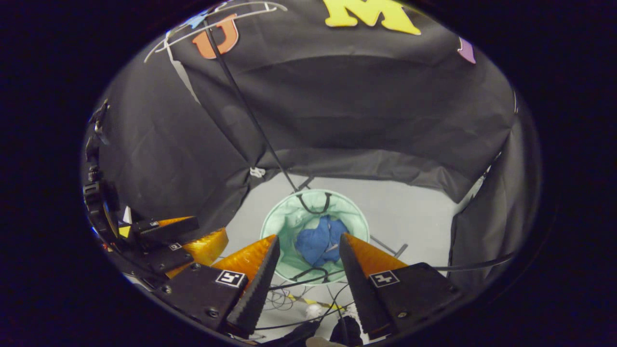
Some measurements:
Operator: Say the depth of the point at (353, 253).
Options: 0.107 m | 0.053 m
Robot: 0.107 m
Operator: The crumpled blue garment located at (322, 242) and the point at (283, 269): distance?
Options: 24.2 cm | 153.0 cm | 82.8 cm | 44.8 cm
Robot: 24.2 cm
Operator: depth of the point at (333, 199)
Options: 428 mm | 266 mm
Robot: 428 mm
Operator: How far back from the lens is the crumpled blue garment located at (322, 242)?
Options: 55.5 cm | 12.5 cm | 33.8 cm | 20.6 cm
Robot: 55.5 cm
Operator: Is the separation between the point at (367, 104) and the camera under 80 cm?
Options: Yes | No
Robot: Yes
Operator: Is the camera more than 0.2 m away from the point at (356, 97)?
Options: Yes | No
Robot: Yes
